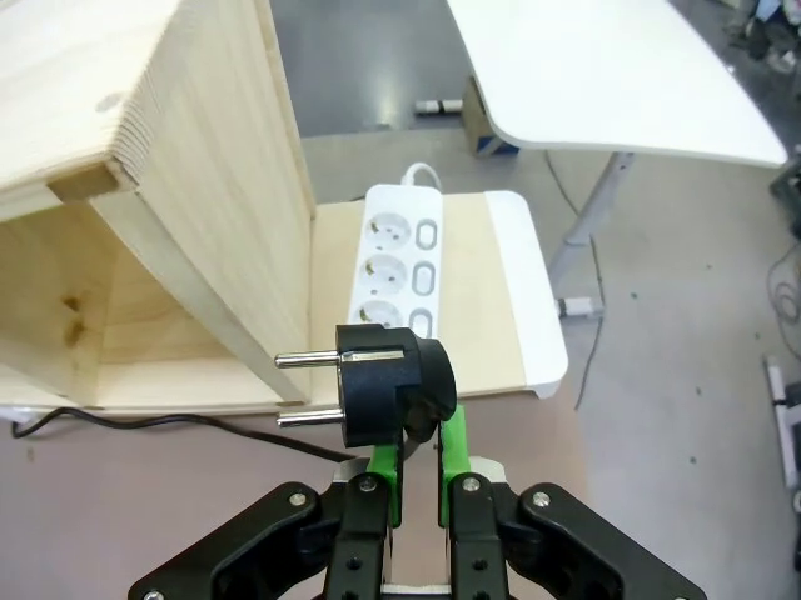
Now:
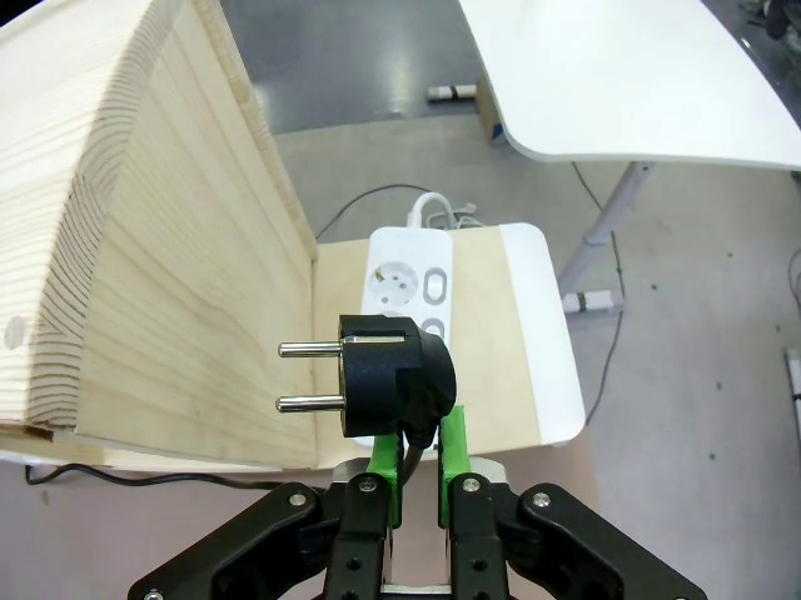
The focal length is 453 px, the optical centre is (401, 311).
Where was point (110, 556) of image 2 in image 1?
[93, 512]
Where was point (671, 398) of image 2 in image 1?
[651, 402]
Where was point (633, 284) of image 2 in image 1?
[613, 292]
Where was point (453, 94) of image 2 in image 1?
[440, 108]
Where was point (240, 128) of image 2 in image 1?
[266, 70]
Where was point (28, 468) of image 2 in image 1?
[16, 423]
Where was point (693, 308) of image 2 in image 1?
[673, 315]
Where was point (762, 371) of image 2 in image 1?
[742, 378]
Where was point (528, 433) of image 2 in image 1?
[514, 374]
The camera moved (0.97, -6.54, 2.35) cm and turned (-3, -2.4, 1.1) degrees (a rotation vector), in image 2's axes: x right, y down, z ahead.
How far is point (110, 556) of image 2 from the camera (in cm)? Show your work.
In image 1: (93, 512)
Lens distortion: too large to triangulate
Estimated depth ≈ 35.5 cm
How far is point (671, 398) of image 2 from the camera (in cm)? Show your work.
In image 1: (651, 402)
Lens distortion: too large to triangulate
Estimated depth ≈ 125.0 cm
